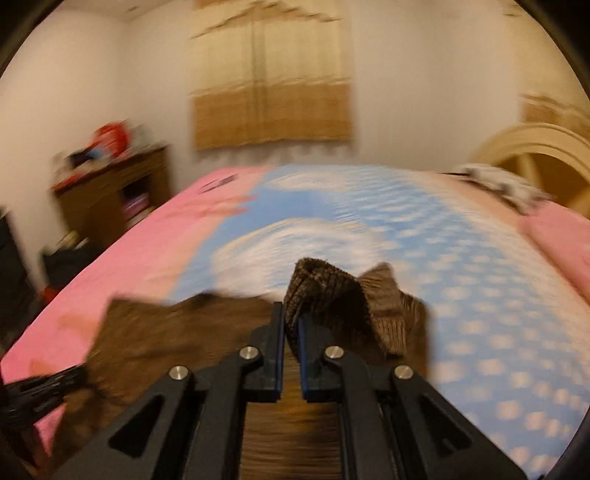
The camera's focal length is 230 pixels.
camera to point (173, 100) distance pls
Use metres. Point (173, 100) has a depth from the camera of 1.598 metres.
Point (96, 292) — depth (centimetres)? From the lens, point (96, 292) is about 31.5 centimetres away.
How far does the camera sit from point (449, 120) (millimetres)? From the lens, point (449, 120) is about 1360 millimetres away.
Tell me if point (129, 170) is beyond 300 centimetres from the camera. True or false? False.
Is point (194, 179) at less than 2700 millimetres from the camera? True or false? True.
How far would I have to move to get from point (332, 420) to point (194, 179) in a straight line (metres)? The actual distance between point (332, 420) and point (194, 179) is close to 2.297 metres.
